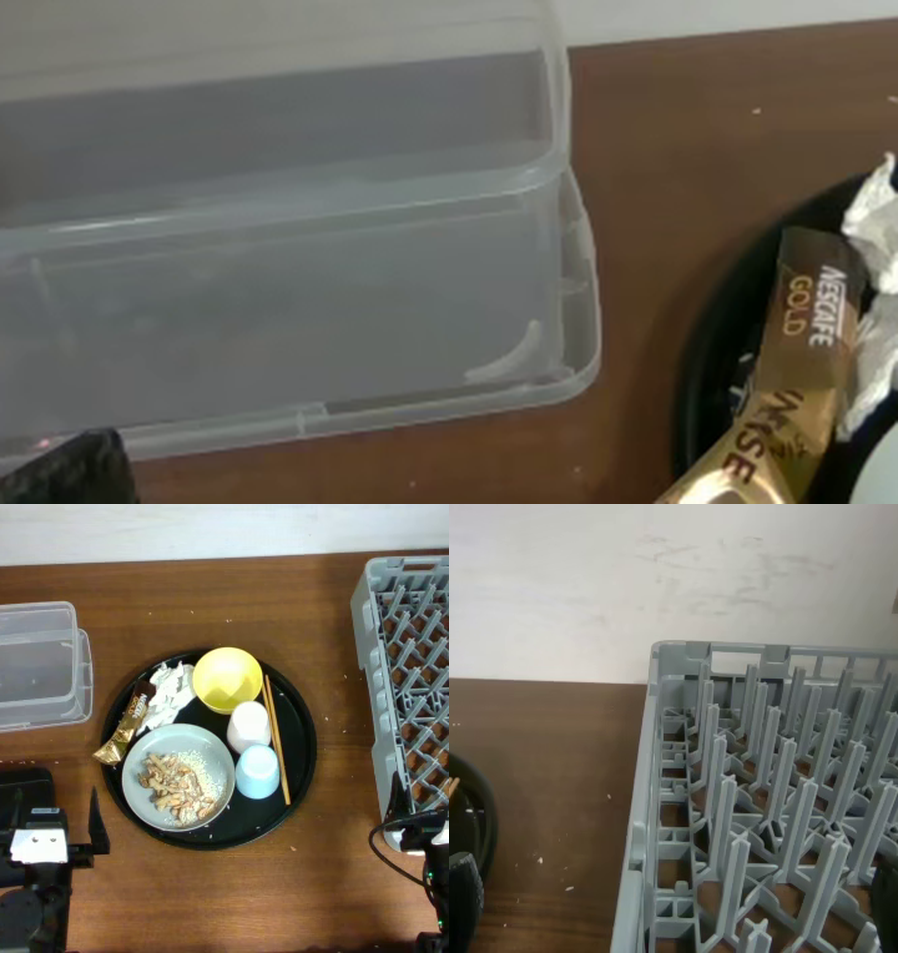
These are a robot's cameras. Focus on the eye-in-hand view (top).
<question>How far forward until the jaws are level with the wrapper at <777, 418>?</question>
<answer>Approximately 141 mm.</answer>
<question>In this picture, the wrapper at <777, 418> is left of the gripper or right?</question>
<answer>From what I can see, right.</answer>
